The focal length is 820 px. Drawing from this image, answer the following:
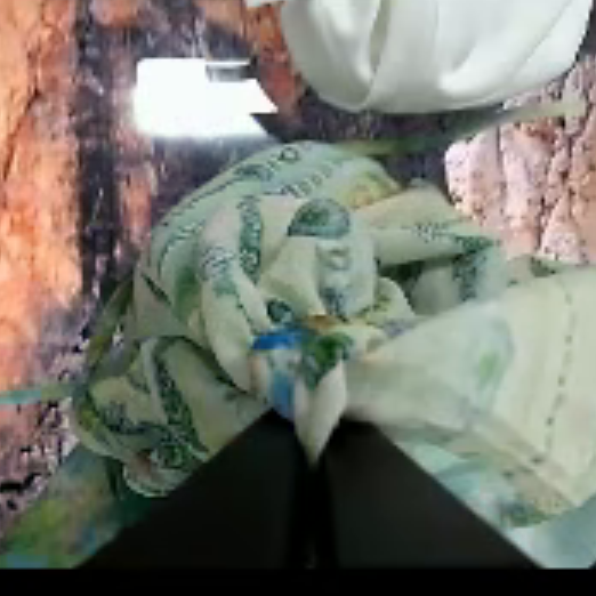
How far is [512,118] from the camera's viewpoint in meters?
0.52

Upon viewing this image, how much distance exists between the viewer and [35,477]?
16.39 inches

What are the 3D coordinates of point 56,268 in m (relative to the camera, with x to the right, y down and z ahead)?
(-0.126, -0.015, 0.429)

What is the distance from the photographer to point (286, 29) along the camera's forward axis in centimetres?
47.1

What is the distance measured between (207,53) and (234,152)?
6.0cm

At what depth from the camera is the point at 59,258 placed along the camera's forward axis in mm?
430

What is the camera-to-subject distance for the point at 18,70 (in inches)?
17.18

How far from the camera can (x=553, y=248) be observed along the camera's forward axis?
517mm

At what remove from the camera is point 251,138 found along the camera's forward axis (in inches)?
18.39

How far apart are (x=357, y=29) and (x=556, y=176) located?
6.57 inches

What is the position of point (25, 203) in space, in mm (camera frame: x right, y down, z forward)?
(-142, -49, 429)

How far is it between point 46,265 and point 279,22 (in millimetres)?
195

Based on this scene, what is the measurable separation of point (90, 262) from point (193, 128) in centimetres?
9.5

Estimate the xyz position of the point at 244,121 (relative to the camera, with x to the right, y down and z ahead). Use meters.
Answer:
(-0.030, -0.101, 0.468)

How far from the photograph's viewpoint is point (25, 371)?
0.42m

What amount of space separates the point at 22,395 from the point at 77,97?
161mm

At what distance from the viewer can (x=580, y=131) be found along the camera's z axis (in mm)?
538

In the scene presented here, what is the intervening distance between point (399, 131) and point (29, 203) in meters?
0.22
